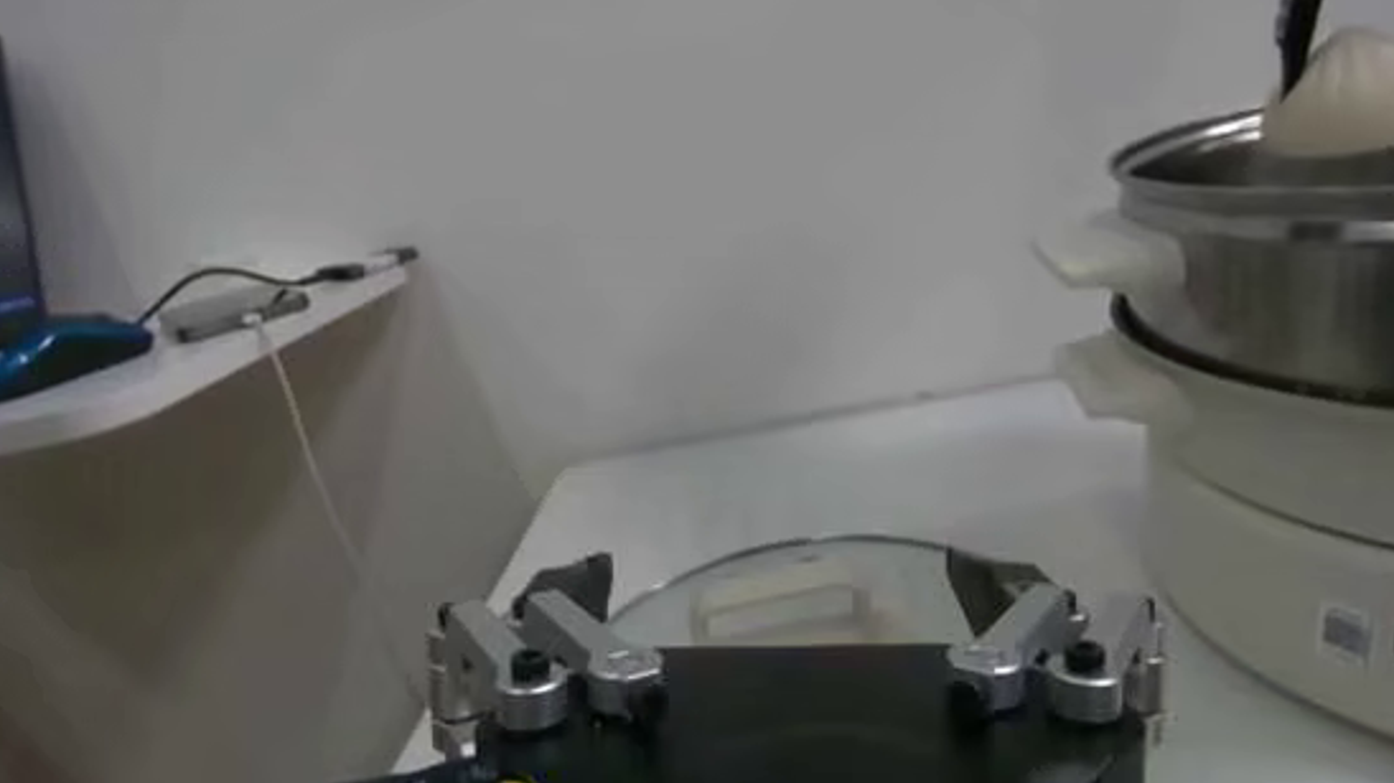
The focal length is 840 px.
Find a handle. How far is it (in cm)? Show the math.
Pixel: (1123, 390)
Edge pixels: (1097, 418), (1142, 362)
Size in the image = sqrt((1142 - 1097)**2 + (418 - 362)**2) = 72 px
True size ~ 3.3 cm
Distance from the camera = focal length * true size / size in the image = 840 * 3.3 / 72 = 38.5 cm
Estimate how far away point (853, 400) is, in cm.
75.1
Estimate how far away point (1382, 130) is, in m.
0.387
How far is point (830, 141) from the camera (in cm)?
68.1
